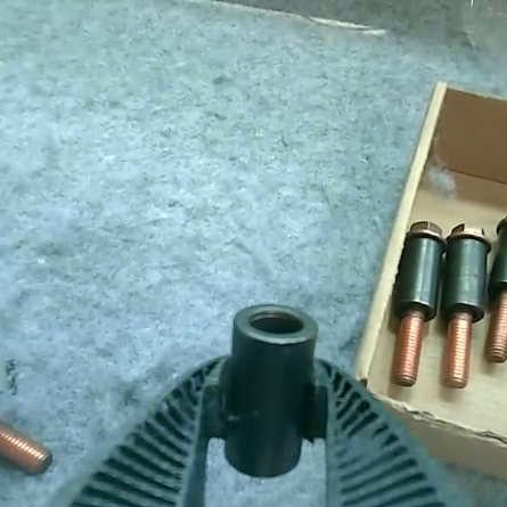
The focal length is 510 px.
What's the minimum gripper opening that fits around the sleeve at (272,360) in millimeters? -> 21 mm
In the real world, how long is the sleeve at (272,360) in millimeters? -> 41 mm
What's the depth of the sleeve at (272,360) in this frame in millimeters? -> 111 mm
